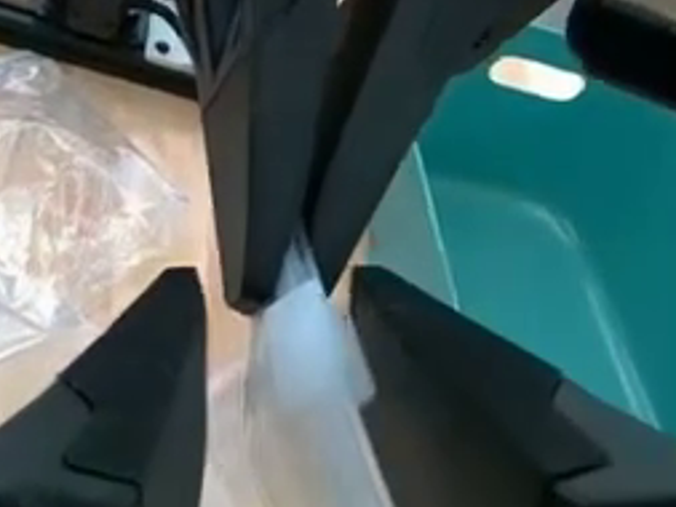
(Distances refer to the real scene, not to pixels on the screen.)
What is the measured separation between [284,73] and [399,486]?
0.057 meters

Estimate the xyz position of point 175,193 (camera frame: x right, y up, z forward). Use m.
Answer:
(-0.090, 0.033, 0.470)

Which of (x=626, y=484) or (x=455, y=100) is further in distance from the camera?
(x=455, y=100)

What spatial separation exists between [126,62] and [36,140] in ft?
0.322

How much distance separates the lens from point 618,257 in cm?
57.2

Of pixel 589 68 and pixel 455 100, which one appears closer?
pixel 589 68

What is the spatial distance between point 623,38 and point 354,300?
0.384 ft

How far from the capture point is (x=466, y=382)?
78 millimetres

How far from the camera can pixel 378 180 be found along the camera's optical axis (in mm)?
126

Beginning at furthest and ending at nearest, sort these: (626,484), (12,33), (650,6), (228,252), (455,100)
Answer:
(455,100), (12,33), (650,6), (228,252), (626,484)

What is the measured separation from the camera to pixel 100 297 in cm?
40.4

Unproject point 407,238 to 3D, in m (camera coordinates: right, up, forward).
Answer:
(0.034, 0.008, 0.464)

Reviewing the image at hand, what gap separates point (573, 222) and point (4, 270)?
37.1cm

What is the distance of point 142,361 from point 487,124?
49.6 cm

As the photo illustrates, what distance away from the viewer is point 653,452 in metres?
0.069

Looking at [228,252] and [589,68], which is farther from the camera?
[589,68]

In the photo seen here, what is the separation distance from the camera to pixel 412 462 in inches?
3.51

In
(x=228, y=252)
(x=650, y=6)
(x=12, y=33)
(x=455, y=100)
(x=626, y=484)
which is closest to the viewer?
(x=626, y=484)

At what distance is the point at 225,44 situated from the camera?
13.5 cm

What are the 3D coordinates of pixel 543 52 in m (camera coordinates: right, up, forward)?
(0.118, 0.119, 0.526)

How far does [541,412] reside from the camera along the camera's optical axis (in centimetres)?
7.3

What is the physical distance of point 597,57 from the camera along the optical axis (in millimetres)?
192

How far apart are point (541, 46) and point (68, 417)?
49.7 cm
